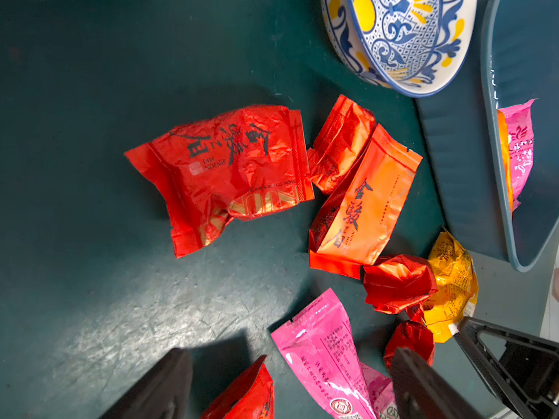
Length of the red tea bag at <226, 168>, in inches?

3.3

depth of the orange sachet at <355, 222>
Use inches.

6.8

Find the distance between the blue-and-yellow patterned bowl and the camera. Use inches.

7.4

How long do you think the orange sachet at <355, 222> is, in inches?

3.9

